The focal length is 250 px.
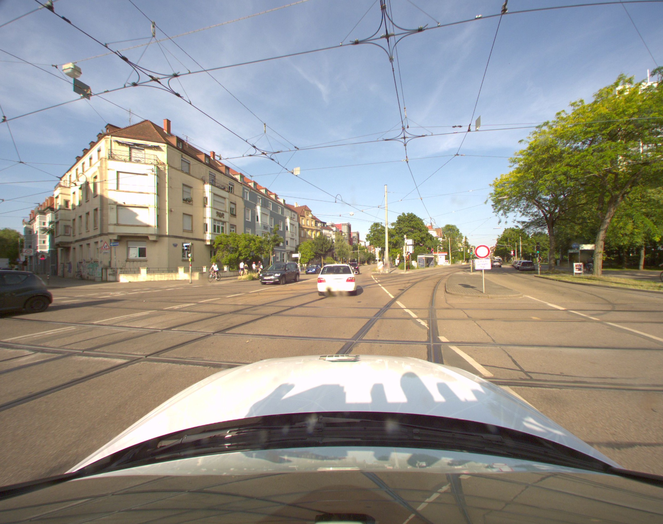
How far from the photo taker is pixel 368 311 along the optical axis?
7.79 metres

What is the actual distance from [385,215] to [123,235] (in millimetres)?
28286

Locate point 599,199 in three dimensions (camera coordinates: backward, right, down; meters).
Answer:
(-18.87, 20.06, -4.61)

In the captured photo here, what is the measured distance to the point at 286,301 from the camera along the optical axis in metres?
10.2

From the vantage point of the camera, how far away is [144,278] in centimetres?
2176

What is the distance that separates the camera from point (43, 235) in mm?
42403

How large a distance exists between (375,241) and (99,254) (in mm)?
44660

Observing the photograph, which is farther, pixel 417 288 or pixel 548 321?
pixel 417 288

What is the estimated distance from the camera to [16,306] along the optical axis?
7.82m

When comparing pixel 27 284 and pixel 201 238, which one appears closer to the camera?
pixel 27 284

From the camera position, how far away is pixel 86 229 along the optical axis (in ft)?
91.0

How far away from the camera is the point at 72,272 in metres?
31.4

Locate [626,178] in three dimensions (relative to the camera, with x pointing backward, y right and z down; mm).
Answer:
(-18272, 21406, -5934)

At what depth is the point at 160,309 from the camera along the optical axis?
343 inches

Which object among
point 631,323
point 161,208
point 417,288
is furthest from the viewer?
point 161,208

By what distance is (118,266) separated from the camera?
24.7 meters

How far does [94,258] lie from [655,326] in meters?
38.6

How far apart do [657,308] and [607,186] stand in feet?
64.0

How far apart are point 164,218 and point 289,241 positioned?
31.1m

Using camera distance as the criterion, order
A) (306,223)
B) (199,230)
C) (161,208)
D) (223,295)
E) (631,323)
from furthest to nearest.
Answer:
(306,223), (199,230), (161,208), (223,295), (631,323)

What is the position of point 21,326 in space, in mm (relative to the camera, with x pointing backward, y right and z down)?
(-6303, -8003, 1664)

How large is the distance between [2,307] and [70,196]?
118 feet
